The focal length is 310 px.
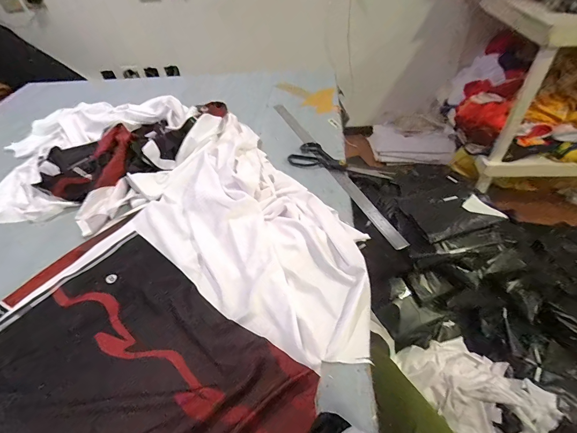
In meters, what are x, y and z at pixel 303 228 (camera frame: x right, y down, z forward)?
(0.027, 0.022, 0.560)

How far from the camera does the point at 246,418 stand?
378 millimetres

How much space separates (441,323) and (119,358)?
0.908m

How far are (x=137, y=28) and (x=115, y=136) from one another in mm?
1477

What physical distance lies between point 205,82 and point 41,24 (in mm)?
1332

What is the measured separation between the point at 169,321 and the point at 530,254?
110.9cm

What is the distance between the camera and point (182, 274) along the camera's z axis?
0.538 meters

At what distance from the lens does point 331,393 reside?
397 mm

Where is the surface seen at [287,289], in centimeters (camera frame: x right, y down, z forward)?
(-0.2, 11.8, 49.8)

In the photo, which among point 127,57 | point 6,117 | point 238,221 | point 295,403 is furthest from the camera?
point 127,57

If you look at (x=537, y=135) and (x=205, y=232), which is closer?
(x=205, y=232)

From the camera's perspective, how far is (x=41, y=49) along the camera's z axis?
1853 millimetres

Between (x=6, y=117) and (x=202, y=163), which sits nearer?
(x=202, y=163)

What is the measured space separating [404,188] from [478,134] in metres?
0.358

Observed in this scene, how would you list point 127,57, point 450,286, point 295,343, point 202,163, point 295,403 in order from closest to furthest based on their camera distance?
point 295,403, point 295,343, point 202,163, point 450,286, point 127,57

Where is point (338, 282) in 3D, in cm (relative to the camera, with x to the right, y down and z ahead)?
(8.2, 10.8, 50.4)

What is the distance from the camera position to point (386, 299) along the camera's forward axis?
3.201 ft

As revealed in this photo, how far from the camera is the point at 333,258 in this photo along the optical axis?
531 mm

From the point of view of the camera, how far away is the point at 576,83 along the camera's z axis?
98.8cm

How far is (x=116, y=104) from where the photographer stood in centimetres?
120.1

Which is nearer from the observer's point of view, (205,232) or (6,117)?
(205,232)

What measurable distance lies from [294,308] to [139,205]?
0.427 m

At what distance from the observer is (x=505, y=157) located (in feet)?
3.928
